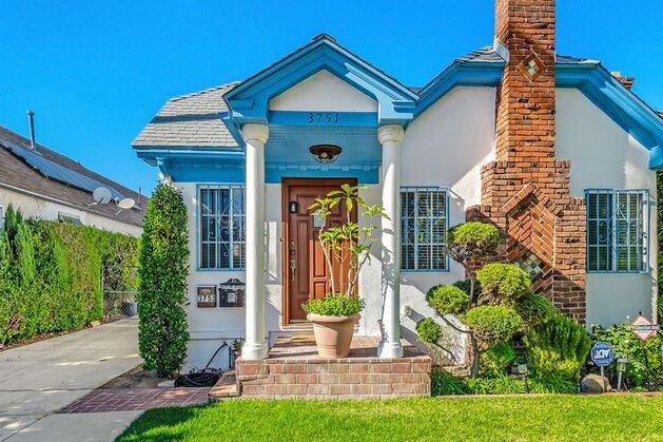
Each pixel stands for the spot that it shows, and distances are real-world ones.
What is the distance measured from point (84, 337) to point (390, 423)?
30.2ft

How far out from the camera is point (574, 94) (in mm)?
7191

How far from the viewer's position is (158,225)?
6.63m

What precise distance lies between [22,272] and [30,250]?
53cm

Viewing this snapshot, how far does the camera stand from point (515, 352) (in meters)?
5.97

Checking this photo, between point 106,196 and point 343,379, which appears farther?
point 106,196

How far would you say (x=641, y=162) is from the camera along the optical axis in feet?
23.6

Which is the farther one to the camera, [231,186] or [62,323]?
[62,323]

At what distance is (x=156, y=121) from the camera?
7.59 meters

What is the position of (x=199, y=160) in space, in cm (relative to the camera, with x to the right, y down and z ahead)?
(-211, -95, 719)

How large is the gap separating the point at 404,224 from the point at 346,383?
2.82 metres

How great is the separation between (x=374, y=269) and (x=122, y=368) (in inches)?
176

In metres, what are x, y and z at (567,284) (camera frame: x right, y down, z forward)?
(3.52, 0.95, 6.34)

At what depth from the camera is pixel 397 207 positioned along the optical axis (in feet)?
18.5

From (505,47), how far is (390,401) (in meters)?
5.51

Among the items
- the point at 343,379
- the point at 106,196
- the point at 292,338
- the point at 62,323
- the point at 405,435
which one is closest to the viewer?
the point at 405,435

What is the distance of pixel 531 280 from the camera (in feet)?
20.4

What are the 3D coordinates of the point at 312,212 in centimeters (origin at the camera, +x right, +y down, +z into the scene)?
(-30, -12, 725)

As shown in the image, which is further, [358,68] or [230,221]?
[230,221]

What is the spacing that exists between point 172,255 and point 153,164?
1.66 m

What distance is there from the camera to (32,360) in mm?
7945

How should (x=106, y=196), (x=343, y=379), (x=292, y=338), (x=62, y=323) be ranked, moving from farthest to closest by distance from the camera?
(x=106, y=196) > (x=62, y=323) > (x=292, y=338) > (x=343, y=379)

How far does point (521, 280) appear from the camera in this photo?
5419 millimetres
